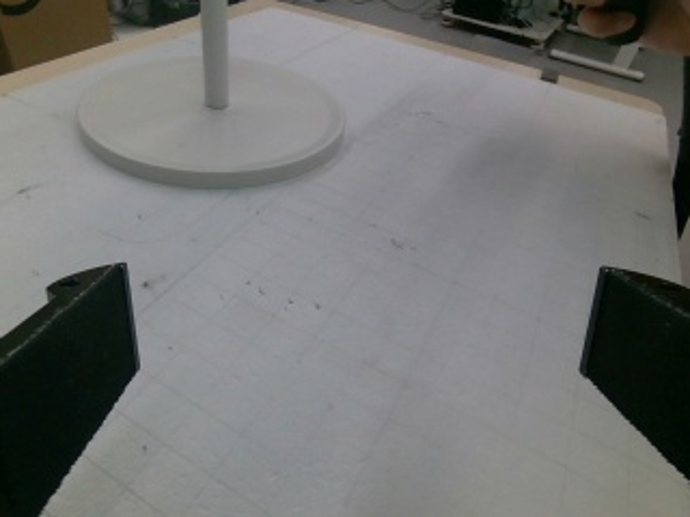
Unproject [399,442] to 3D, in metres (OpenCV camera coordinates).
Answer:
(0.023, 0.077, 0.196)

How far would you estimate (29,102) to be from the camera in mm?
363

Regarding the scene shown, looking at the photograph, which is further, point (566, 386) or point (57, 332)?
point (566, 386)

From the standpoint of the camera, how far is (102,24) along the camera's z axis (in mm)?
1494

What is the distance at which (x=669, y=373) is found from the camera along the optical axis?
7.7cm

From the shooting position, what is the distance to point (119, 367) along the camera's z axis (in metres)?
0.085

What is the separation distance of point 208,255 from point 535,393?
18.3 cm

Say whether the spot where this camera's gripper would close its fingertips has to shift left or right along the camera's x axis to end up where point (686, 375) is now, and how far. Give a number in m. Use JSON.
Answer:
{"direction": "right", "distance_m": 0.050}

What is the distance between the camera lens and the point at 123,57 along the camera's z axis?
0.456 m

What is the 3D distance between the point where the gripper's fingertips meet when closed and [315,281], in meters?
0.147

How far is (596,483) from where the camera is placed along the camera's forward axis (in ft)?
0.648

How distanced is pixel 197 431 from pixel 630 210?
1.155ft

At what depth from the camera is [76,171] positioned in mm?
302

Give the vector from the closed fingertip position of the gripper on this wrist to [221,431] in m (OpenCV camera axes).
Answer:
(-0.052, 0.063, 0.073)

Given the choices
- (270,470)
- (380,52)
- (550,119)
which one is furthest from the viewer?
(380,52)

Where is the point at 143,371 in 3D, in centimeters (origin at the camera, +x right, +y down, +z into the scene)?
(-8.9, 5.0, 20.0)

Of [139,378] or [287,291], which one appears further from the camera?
[287,291]

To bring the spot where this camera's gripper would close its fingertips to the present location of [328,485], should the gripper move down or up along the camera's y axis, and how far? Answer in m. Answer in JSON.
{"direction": "down", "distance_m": 0.079}

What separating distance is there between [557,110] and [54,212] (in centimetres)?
47.8

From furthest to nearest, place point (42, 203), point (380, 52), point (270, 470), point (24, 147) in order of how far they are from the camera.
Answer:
point (380, 52) > point (24, 147) > point (42, 203) > point (270, 470)

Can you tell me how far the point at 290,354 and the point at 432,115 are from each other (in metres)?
0.313

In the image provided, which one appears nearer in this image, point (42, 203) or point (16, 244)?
point (16, 244)

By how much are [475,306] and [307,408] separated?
115 mm

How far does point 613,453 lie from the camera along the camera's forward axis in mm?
210

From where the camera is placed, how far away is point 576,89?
569 millimetres

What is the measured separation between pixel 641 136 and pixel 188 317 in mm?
479

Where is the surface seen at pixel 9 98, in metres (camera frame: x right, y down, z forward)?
(-0.276, -0.132, 0.364)
